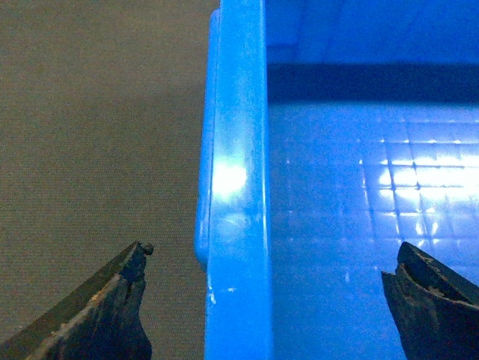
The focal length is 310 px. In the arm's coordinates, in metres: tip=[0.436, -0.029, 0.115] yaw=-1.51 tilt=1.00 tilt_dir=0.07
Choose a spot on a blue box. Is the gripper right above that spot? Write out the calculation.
Blue box: pixel (340, 150)
Spot straight below the gripper: (263, 300)
Gap right in the picture ~ 0.071 m
Gap up in the picture ~ 0.121 m
Picture right, in the arm's axes = (cos(yaw), sin(yaw)) = (cos(-1.51), sin(-1.51)) = (0.061, -0.998)
Picture up, in the arm's axes = (-sin(yaw), cos(yaw)) = (0.998, 0.061)
Move = gap right * picture right + gap up * picture up = 0.071 * (0.061, -0.998) + 0.121 * (0.998, 0.061) = (0.125, -0.063) m
Target = tip + move = (0.436, -0.029) + (0.125, -0.063) = (0.561, -0.092) m
Distance to move = sqrt(0.125**2 + (-0.063)**2) = 0.140 m
Lined up (within 0.02 m)? 0.140 >= 0.02, so no
